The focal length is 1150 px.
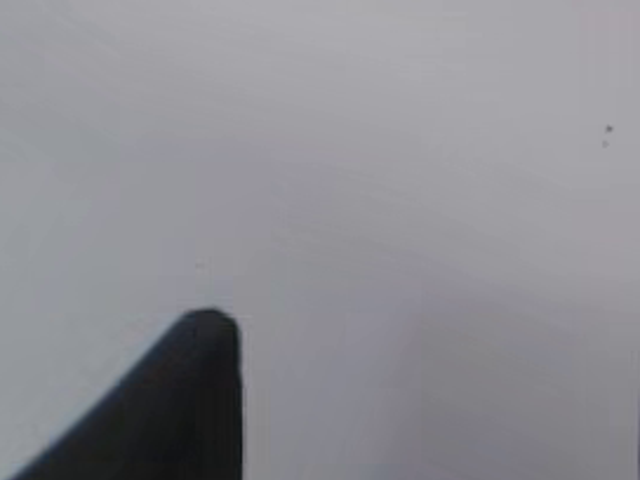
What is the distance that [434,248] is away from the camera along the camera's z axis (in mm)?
281

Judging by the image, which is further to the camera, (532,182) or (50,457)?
(532,182)

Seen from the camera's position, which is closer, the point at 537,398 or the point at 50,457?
the point at 50,457

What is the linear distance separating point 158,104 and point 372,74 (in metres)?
0.051

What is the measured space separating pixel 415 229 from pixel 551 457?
6.5cm

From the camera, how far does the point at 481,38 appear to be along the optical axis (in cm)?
27.4

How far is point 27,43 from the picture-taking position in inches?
10.85

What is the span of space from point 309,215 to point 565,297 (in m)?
0.066

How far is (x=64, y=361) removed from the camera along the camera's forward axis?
28.6 centimetres

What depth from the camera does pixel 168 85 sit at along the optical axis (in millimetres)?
277

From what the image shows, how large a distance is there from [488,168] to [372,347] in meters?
0.051

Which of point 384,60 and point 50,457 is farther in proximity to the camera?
point 384,60

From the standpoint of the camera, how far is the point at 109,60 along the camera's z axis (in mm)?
276

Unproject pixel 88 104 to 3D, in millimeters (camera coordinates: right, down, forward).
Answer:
(-54, -32, 277)

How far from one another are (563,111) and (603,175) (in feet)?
0.060

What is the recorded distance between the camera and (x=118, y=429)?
96 mm

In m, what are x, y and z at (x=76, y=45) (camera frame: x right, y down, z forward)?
(-0.057, -0.046, 0.276)

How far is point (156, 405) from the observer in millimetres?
100

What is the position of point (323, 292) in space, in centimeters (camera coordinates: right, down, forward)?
(0.1, 1.3, 28.3)

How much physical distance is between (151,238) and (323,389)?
0.179ft

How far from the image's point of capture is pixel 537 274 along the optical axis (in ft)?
0.924
